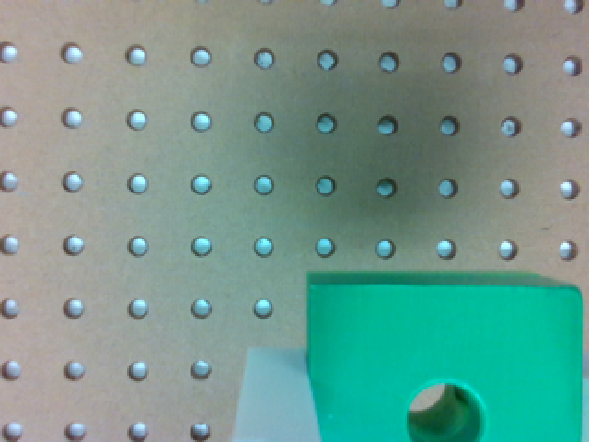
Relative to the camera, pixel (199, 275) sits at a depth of 9.0 in.
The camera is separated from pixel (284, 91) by 8.9 in.
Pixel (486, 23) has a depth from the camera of 9.1 in.
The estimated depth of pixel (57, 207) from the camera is 8.9 in.
